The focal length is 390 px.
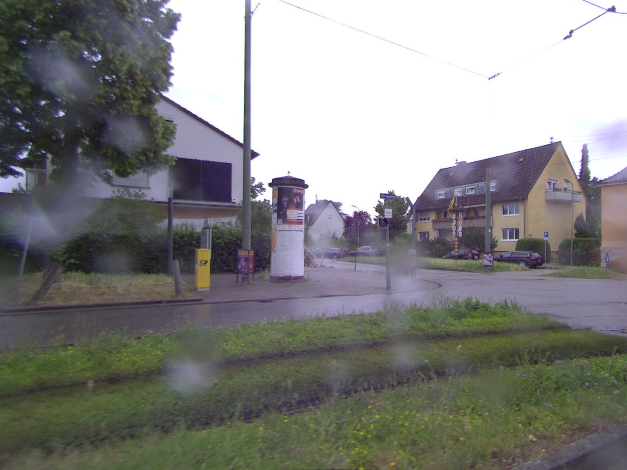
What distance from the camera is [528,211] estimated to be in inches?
1609

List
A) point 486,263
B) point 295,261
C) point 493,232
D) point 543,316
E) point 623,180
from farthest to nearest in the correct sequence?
point 493,232
point 623,180
point 486,263
point 295,261
point 543,316

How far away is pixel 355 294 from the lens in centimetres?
1198

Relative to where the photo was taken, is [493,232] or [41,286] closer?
[41,286]

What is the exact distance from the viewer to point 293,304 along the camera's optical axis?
51.1 feet

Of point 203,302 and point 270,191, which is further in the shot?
point 270,191

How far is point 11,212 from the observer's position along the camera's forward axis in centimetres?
1702

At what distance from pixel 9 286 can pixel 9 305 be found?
2680 mm

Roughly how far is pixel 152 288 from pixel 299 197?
21.3 feet

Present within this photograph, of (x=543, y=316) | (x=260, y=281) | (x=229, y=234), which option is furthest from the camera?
(x=229, y=234)

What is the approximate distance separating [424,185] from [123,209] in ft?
158

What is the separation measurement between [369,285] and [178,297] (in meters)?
7.06

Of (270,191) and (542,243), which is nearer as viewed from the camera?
(270,191)

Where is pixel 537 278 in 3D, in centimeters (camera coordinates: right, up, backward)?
(1059, -197, -1751)

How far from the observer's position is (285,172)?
1599cm

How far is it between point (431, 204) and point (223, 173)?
119ft

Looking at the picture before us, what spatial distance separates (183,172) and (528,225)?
3591 centimetres

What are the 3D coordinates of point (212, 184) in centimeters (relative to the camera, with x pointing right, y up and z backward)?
(-597, 292, -2361)

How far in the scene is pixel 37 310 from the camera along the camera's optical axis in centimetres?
919

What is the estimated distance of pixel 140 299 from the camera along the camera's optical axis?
10312 mm

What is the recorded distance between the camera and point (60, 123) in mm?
14993

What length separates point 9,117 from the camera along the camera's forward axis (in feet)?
42.2

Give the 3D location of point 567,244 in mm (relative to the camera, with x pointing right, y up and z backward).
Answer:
(22203, -835, -32252)
